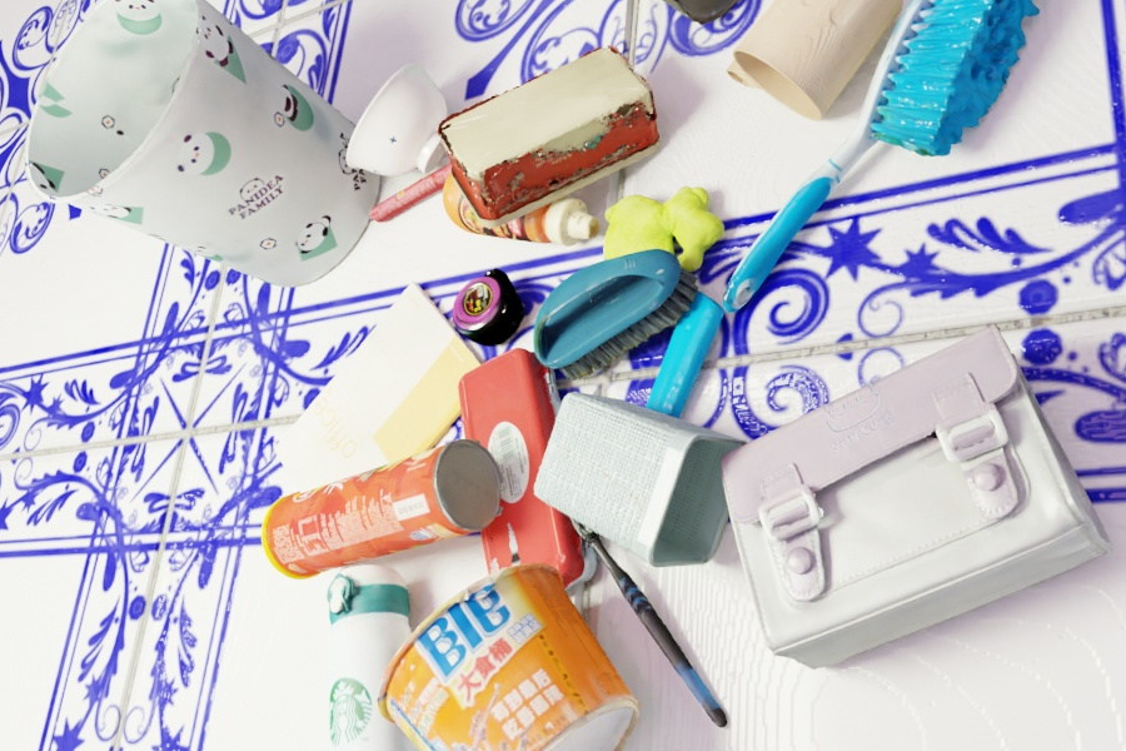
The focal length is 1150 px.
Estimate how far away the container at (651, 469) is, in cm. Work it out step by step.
Opposite edges: (543, 454), (727, 515)
Real size across the line of sight ≈ 13.3 cm
Size in pixels = sqrt((727 - 543)^2 + (515 - 454)^2) = 194 px
Distance = focal length * real size / size in pixels = 1150 * 13.3 / 194 = 78.8 cm
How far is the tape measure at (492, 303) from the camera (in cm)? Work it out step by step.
Opposite edges: (456, 329), (518, 294)
Real size across the line of sight ≈ 6.0 cm
Size in pixels = sqrt((518 - 456)^2 + (329 - 294)^2) = 71 px
Distance = focal length * real size / size in pixels = 1150 * 6.0 / 71 = 97.2 cm
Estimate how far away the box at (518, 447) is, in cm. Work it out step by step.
Opposite edges: (511, 349), (568, 592)
Real size across the line of sight ≈ 19.2 cm
Size in pixels = sqrt((568 - 511)^2 + (592 - 349)^2) = 250 px
Distance = focal length * real size / size in pixels = 1150 * 19.2 / 250 = 88.3 cm
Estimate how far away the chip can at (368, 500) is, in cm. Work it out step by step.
Opposite edges: (265, 552), (501, 474)
Real size across the line of sight ≈ 19.2 cm
Size in pixels = sqrt((501 - 265)^2 + (552 - 474)^2) = 249 px
Distance = focal length * real size / size in pixels = 1150 * 19.2 / 249 = 88.7 cm
